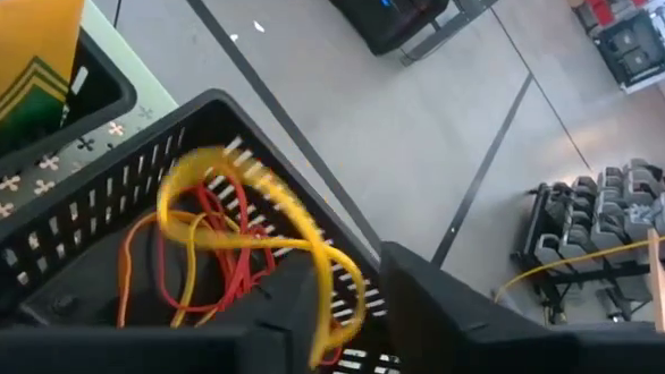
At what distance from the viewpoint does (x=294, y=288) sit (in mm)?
73

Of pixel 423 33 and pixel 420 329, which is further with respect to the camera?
pixel 423 33

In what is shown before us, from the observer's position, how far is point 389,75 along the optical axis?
2212 mm

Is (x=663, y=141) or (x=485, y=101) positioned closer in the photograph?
(x=485, y=101)

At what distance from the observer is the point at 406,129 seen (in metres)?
2.124

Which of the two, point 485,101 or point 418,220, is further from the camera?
point 485,101

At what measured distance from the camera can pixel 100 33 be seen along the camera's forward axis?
0.179 m

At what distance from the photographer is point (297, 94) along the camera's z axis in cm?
167.1

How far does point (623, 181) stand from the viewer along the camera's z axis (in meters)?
2.308

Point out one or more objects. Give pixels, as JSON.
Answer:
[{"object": "blurred yellow rubber band", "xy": [246, 217]}]

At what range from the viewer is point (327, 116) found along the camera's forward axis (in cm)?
174.7

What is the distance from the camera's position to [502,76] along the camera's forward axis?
340.0cm

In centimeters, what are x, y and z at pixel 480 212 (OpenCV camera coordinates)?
(92.8, 16.1, 231.8)

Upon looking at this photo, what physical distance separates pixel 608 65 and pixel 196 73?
6.136m

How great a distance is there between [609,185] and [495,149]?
0.736 metres

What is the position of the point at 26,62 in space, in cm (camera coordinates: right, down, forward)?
(-7.7, -3.1, 8.9)

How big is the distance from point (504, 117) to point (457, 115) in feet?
2.461

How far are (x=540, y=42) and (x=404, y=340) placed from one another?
5.139 meters
